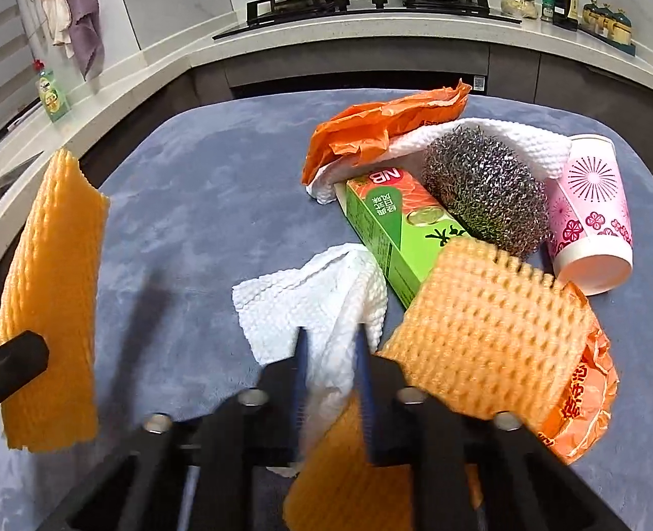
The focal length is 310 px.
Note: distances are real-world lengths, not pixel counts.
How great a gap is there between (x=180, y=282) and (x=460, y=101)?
0.236 meters

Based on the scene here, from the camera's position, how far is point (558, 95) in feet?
1.577

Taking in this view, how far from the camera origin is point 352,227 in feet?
0.660

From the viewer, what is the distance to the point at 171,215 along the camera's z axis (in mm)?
250

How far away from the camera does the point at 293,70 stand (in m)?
0.596

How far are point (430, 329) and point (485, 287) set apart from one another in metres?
0.026

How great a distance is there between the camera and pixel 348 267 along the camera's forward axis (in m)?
0.176

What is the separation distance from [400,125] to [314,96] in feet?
0.779

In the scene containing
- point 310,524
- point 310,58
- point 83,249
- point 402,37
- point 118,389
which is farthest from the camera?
point 310,58

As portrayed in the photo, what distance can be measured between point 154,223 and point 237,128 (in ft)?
0.526

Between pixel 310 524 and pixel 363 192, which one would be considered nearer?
pixel 310 524

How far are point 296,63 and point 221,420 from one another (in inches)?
27.53

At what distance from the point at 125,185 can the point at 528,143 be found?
38.7cm

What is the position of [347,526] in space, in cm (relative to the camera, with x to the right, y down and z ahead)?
(0.7, 9.3, 8.4)

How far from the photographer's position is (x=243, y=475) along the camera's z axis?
5.4cm

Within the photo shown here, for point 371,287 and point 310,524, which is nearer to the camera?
point 310,524

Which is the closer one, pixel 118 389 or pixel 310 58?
pixel 118 389

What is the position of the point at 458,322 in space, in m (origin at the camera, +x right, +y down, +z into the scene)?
(0.047, 0.020, 0.105)

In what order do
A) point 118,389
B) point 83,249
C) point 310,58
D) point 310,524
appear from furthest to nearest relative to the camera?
point 310,58
point 118,389
point 83,249
point 310,524

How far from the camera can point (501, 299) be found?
0.332 feet

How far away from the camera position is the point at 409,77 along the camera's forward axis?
1.851ft

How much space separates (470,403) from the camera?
9.1 centimetres

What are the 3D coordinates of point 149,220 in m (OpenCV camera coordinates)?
(-0.161, -0.040, 0.252)
